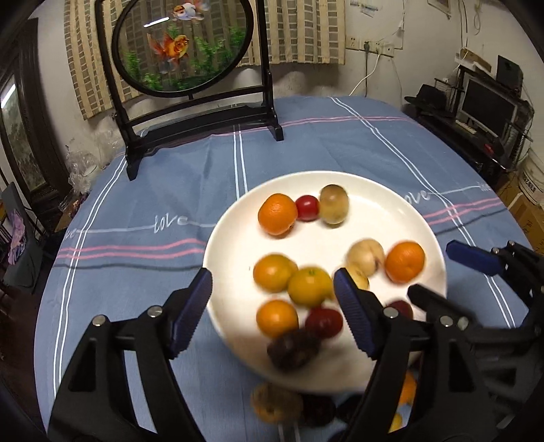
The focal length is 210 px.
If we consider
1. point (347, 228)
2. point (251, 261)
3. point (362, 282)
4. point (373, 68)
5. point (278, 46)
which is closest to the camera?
point (362, 282)

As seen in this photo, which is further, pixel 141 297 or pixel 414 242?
pixel 141 297

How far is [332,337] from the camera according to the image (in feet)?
0.485

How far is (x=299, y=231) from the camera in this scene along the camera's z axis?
0.811ft

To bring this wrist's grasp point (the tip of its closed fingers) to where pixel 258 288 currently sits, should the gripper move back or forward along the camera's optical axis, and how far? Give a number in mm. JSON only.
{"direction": "forward", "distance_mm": 72}

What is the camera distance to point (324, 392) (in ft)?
0.357

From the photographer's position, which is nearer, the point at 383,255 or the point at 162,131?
the point at 383,255

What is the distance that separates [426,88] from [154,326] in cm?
142.7

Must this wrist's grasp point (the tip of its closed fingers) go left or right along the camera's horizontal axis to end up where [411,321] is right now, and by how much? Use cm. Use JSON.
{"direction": "right", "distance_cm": 5.9}

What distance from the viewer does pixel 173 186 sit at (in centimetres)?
32.8

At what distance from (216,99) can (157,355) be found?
463mm

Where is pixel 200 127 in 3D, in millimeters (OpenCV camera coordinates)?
(-164, -201, 427)

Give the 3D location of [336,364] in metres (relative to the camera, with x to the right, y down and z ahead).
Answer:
(0.055, 0.128, 0.140)

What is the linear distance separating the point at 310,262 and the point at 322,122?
367 millimetres

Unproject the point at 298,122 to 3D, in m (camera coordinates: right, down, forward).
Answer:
(0.063, -0.225, 0.466)

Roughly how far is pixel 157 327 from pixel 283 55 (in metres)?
1.094

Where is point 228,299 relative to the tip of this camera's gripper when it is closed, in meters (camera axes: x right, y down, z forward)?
(-0.041, 0.046, 0.057)

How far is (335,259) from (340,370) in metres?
0.119

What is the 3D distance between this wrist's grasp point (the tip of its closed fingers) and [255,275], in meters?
0.058

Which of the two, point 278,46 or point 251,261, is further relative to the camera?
point 278,46

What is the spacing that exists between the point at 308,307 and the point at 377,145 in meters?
0.356

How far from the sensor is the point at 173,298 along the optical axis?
0.082 m

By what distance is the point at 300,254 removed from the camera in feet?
0.745

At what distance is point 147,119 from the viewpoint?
37.1cm

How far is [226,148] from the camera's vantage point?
0.414 m

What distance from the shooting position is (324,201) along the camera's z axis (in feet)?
0.755

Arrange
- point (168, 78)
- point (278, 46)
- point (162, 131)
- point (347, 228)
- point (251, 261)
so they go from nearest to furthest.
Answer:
point (251, 261) → point (347, 228) → point (168, 78) → point (162, 131) → point (278, 46)
